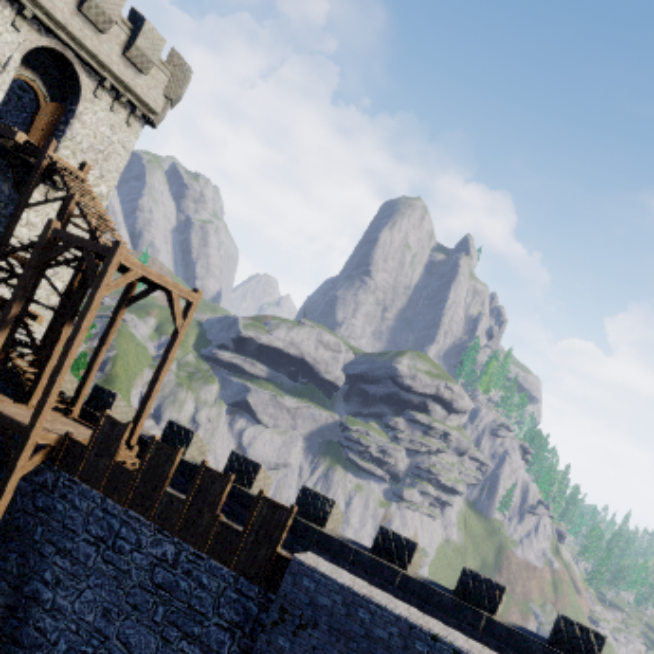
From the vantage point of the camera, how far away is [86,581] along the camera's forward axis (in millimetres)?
17376

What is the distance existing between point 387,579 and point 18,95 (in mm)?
29386

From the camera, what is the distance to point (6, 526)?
19.1 meters

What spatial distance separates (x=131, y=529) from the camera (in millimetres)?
17255

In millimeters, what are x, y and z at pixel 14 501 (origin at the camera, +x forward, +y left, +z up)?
(19299, 9561, -5521)

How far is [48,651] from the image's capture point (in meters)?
17.2

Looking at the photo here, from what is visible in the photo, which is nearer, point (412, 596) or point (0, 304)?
point (412, 596)

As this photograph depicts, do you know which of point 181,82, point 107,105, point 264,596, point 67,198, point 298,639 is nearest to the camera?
point 298,639

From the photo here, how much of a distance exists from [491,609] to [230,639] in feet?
23.7

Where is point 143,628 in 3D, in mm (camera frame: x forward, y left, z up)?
(16182, 4895, -8214)

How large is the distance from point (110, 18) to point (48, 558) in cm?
2132

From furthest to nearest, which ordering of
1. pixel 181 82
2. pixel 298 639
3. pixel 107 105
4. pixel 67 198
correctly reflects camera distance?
pixel 181 82 → pixel 107 105 → pixel 67 198 → pixel 298 639

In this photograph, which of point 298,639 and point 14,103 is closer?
point 298,639

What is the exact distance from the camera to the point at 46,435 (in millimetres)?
18532

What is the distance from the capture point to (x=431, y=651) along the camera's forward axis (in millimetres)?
12568

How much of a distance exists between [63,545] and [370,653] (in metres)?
10.0

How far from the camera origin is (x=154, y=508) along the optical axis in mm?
17048

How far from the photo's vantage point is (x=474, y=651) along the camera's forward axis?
40.6 feet

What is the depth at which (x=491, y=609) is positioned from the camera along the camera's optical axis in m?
16.2

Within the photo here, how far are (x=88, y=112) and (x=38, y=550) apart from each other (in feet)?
62.0

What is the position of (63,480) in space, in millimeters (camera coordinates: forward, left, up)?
(18755, 7846, -4755)

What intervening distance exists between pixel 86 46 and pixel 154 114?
14.3ft

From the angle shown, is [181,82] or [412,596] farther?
[181,82]
